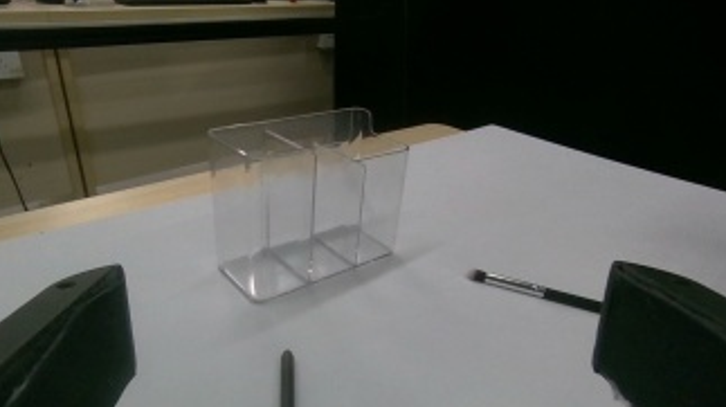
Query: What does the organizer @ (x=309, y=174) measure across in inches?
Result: ~5.2 inches
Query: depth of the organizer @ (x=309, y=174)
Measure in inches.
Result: ~11.5 inches
